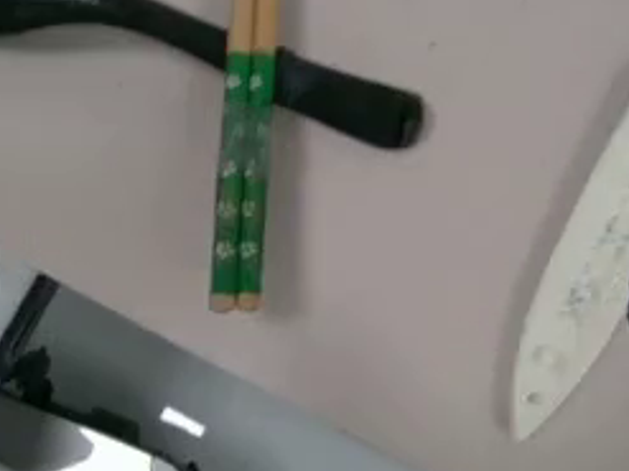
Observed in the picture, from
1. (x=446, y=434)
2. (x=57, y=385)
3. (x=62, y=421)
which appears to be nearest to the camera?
(x=446, y=434)

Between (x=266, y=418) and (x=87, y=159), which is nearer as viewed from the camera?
(x=87, y=159)

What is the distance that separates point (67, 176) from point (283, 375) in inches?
3.60

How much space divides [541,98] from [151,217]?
12.5 cm

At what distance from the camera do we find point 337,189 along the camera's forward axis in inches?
9.97

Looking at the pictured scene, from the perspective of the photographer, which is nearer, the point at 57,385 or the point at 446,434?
the point at 446,434

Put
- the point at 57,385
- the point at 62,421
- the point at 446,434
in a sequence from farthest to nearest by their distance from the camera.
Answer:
the point at 57,385
the point at 62,421
the point at 446,434

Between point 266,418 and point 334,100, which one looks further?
point 266,418

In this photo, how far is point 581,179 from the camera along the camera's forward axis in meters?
0.254

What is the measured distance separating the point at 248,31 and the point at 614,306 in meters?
0.131

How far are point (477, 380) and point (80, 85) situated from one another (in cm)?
15.2

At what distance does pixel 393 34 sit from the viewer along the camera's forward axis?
0.265 m

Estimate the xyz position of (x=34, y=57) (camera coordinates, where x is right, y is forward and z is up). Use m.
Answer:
(-0.091, 0.263, 0.057)

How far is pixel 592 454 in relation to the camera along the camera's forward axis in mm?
236

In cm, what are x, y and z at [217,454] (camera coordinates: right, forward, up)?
(-11.9, 98.0, -26.5)

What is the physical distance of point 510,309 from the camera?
0.245 m

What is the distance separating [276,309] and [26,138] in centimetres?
9.6

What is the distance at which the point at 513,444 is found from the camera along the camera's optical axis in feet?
0.775

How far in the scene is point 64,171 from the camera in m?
0.255

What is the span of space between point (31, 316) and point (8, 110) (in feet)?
1.490

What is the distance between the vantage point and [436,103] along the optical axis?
26.0cm

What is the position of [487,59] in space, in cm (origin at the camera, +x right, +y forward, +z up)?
(5.3, 26.3, 5.4)

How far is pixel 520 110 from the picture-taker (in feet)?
0.851
